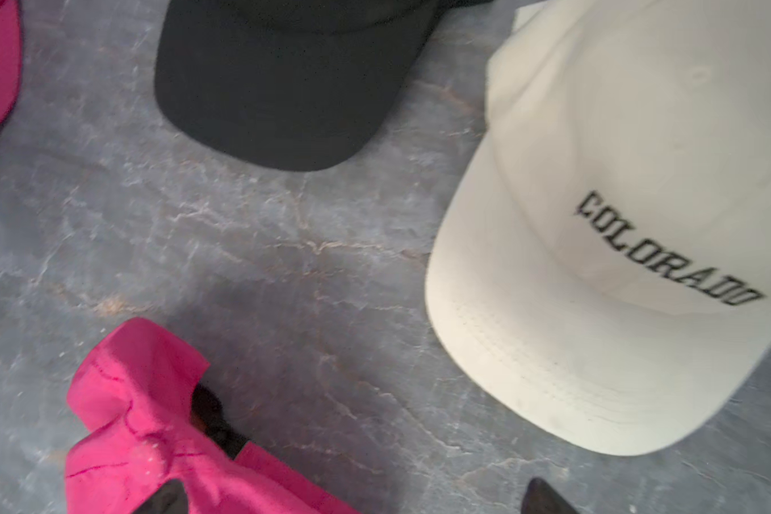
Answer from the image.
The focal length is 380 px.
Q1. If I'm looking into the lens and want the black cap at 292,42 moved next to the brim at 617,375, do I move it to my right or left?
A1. Left.

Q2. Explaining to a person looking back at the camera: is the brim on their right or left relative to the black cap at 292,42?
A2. Left.

